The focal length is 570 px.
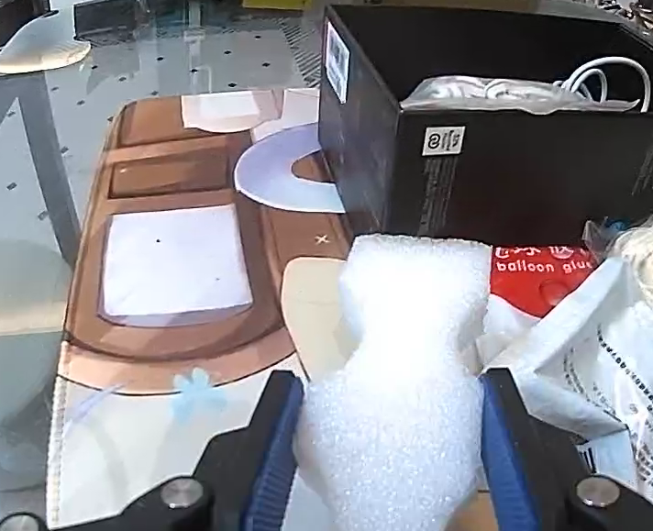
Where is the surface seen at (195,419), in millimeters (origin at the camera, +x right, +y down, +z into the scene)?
(-40, 47, 164)

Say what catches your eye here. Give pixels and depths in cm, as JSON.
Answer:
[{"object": "printed anime mat", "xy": [176, 291], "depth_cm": 20.3}, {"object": "red packet", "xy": [534, 272], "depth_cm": 18.2}, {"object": "black box", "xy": [534, 153], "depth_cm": 17.3}, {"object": "white printed pouch", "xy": [625, 382], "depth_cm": 15.0}]

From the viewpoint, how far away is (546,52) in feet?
0.884

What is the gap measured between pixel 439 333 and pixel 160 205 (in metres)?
0.158

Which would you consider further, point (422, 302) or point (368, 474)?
point (422, 302)

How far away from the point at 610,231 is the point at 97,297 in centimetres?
19.9

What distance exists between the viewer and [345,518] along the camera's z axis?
100 millimetres

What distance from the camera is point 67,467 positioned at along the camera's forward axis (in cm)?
14.7

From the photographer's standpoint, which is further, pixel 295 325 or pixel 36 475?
pixel 295 325

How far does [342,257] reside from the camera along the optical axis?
0.221 meters

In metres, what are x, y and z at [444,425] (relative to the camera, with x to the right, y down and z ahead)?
(0.023, 0.032, 0.107)

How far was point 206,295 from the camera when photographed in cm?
20.3

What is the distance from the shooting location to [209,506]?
0.254 ft

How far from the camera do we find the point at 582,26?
264 millimetres

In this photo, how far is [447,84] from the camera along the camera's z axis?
180mm

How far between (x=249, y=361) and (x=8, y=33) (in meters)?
1.992

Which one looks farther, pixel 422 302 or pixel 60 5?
pixel 60 5

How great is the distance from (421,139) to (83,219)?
158 mm
